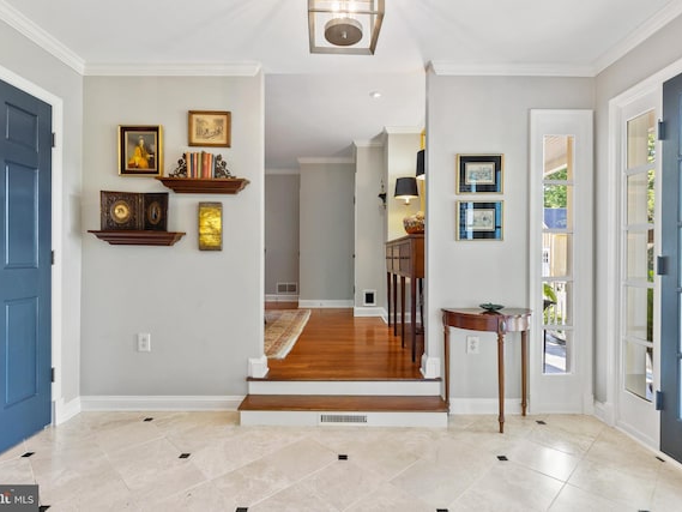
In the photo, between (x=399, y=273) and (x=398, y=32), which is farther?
(x=399, y=273)

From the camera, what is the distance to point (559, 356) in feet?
9.58

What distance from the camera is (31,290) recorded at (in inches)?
97.4

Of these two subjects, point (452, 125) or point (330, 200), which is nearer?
point (452, 125)

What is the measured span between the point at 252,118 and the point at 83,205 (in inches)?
56.2

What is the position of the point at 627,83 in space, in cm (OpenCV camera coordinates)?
(192, -116, 259)

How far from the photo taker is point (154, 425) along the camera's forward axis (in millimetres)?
2668

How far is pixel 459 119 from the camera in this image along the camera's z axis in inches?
115

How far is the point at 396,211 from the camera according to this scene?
5.13 meters

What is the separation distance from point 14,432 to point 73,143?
196cm

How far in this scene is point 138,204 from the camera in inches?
111

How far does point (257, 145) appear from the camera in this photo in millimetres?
2934

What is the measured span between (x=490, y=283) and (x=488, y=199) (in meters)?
0.63

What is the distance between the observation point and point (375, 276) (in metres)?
5.76

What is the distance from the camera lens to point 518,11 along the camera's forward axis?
2.29 m

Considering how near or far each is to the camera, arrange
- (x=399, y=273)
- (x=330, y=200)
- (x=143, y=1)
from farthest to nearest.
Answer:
(x=330, y=200) → (x=399, y=273) → (x=143, y=1)

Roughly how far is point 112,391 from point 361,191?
4018mm

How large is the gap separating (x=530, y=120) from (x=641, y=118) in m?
0.67

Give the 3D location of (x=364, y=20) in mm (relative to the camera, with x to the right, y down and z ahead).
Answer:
(143, -1409, 2315)

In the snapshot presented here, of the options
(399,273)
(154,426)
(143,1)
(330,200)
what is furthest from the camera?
(330,200)

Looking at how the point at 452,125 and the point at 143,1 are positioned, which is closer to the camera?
the point at 143,1

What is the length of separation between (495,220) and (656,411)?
1.53 m

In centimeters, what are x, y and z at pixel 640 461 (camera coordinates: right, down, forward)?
(173, 119, 224)
